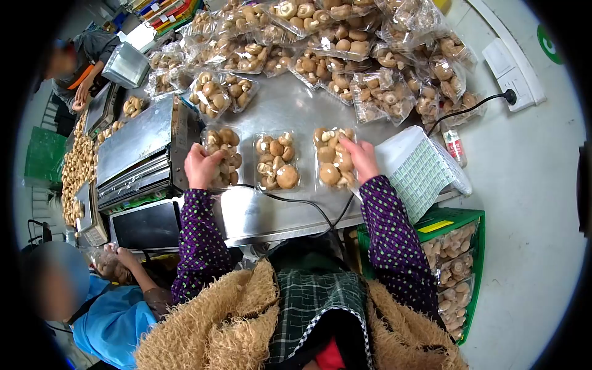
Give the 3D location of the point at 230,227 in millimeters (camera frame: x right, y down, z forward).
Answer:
(-257, 134, 636)

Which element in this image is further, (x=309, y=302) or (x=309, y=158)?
(x=309, y=158)

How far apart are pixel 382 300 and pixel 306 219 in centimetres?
33.9

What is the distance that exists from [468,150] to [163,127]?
0.937 metres

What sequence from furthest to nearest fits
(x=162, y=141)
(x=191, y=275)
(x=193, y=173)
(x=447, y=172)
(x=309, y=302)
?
(x=447, y=172)
(x=162, y=141)
(x=193, y=173)
(x=191, y=275)
(x=309, y=302)

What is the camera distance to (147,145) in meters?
0.393

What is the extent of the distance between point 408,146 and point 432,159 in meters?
0.101

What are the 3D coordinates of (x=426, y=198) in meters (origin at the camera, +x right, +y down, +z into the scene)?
(0.363, 0.025, 0.473)

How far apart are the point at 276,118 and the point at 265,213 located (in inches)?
11.32

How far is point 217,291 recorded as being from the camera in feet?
0.656

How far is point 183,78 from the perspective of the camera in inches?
21.14

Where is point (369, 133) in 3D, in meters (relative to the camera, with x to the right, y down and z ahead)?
(0.213, -0.179, 0.561)

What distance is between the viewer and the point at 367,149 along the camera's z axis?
39.1cm

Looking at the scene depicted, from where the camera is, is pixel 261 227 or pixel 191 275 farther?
pixel 261 227

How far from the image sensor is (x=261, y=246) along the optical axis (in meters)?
1.280

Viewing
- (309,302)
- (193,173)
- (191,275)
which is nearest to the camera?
(309,302)

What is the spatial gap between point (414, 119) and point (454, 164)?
20.0cm

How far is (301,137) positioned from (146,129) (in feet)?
1.572

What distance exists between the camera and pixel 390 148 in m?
0.467

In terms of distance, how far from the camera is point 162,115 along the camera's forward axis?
1.285 feet

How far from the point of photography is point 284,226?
20.97 inches

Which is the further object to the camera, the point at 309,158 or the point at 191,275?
the point at 309,158

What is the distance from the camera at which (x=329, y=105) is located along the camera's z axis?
0.549 meters
